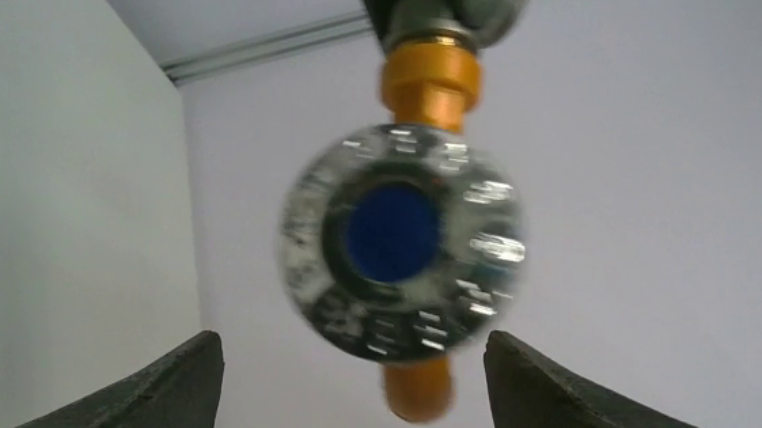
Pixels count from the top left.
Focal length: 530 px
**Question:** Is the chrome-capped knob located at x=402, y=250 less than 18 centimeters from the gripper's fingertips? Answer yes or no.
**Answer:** yes

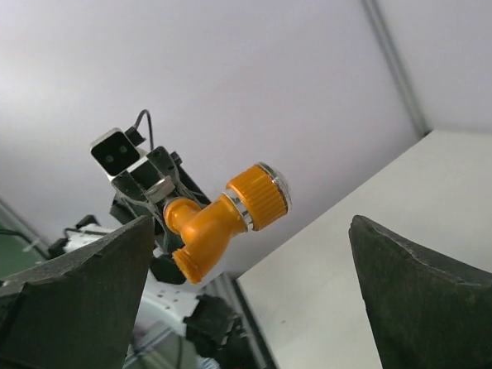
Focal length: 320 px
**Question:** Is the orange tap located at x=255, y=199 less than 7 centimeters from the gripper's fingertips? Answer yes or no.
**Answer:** yes

